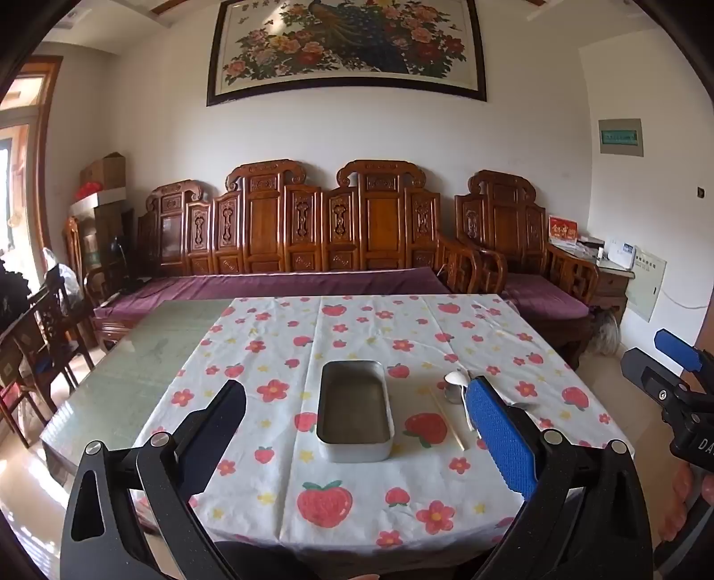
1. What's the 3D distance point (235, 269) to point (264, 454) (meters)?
1.41
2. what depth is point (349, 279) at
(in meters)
1.43
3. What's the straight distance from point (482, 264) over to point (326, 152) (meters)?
1.10
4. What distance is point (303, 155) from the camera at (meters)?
1.46
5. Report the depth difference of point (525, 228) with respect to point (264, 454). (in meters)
1.13
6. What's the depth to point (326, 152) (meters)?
1.45
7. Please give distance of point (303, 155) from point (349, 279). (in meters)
0.81
